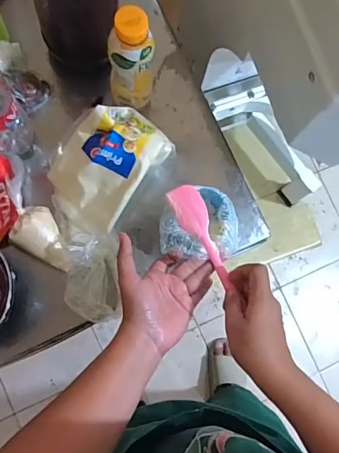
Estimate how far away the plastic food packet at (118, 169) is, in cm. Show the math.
Edges: (147, 119), (66, 219)
Real size ≈ 17.7 cm
Size in the image = √((147 - 66)² + (219 - 119)²) = 129 px
Focal length ≈ 420 px
Depth = focal length × real size / size in the image = 420 × 17.7 / 129 = 57.6 cm
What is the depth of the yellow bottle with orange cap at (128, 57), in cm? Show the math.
Edges: (131, 4), (131, 107)
Real size ≈ 13.7 cm
Size in the image = 107 - 4 = 103 px
Depth = focal length × real size / size in the image = 420 × 13.7 / 103 = 55.9 cm
